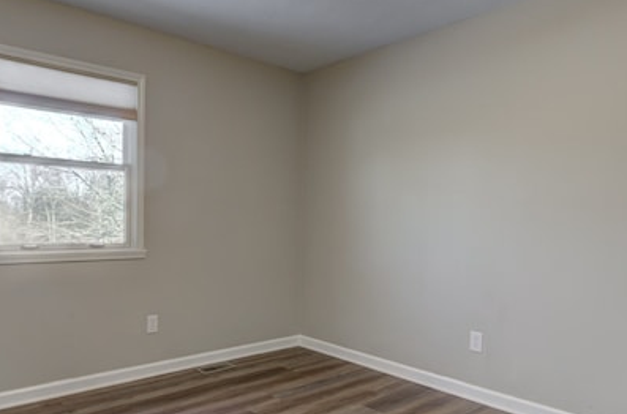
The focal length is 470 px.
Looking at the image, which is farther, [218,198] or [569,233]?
[218,198]

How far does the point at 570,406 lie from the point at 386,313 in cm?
131

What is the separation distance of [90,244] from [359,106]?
235cm

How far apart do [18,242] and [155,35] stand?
1741 millimetres

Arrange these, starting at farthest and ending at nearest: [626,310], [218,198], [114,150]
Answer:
[218,198] → [114,150] → [626,310]

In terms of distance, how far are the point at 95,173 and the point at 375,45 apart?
230cm

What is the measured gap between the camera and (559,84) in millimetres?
2926

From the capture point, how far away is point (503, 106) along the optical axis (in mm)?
3162

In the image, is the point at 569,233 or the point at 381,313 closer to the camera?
the point at 569,233

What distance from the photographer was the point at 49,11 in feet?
9.37

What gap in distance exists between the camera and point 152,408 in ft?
8.97

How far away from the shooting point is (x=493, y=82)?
126 inches

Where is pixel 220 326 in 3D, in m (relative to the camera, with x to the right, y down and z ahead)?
(-0.78, 0.98, 3.77)

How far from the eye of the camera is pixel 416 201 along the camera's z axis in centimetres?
357

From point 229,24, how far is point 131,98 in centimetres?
86

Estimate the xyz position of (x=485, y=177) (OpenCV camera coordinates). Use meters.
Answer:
(1.11, -0.19, 3.23)

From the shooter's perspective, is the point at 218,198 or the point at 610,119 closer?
the point at 610,119

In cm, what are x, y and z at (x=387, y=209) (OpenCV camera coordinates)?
(56, 2, 375)

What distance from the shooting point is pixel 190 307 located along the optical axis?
3568mm

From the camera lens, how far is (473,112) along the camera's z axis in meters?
3.30

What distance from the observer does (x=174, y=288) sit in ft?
11.4

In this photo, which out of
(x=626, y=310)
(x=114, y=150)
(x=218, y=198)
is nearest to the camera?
(x=626, y=310)

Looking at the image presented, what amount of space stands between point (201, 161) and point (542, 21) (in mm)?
2437
